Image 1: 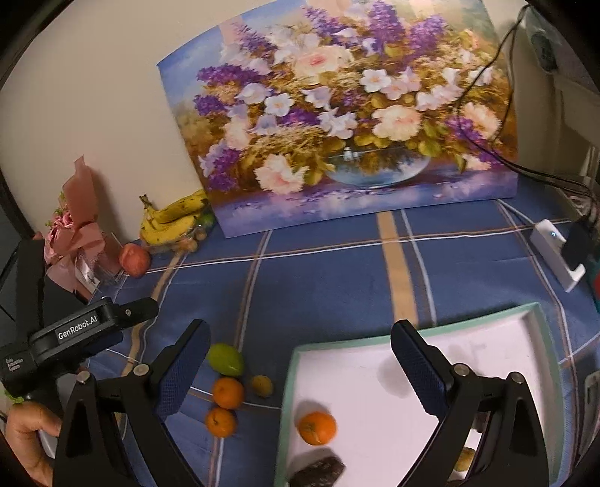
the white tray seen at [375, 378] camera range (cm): 20.0
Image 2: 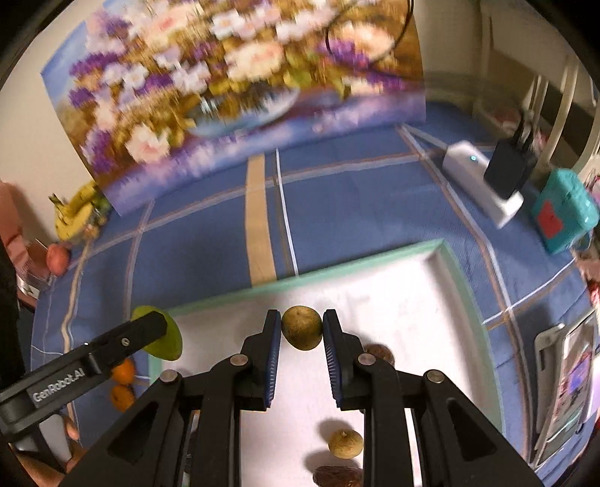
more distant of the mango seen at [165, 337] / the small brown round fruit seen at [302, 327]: mango
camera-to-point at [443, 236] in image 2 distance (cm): 19.9
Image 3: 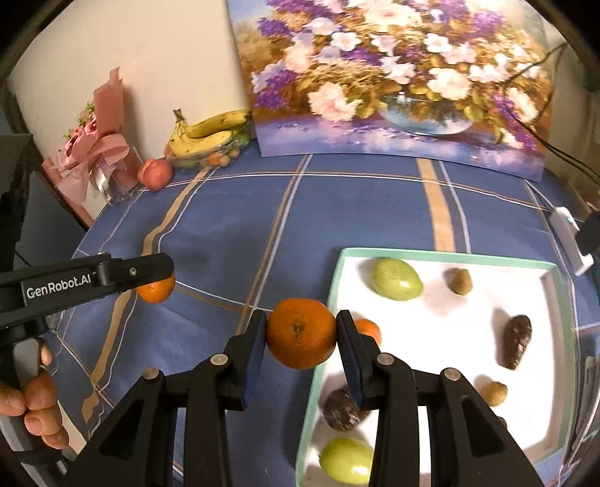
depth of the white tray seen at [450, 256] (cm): 19.7
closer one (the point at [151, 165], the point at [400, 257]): point at [400, 257]
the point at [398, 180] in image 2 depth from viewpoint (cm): 24.4
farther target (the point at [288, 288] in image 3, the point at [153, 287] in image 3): point at [288, 288] in image 3
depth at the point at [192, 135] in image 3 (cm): 42.6
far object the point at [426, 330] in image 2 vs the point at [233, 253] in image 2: point at [233, 253] in image 2
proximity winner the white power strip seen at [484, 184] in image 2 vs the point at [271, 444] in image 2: point at [271, 444] in image 2
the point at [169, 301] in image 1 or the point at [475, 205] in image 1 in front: point at [475, 205] in image 1
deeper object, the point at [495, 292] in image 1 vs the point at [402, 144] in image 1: point at [402, 144] in image 1
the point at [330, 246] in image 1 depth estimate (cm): 34.2
